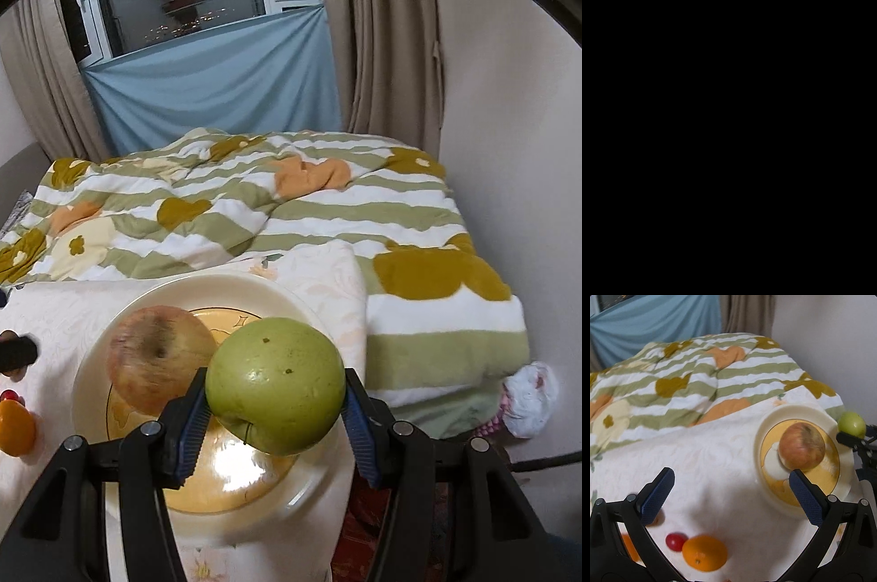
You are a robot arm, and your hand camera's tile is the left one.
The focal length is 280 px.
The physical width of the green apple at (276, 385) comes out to 5.1cm.
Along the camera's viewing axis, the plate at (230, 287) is 21.9cm out.
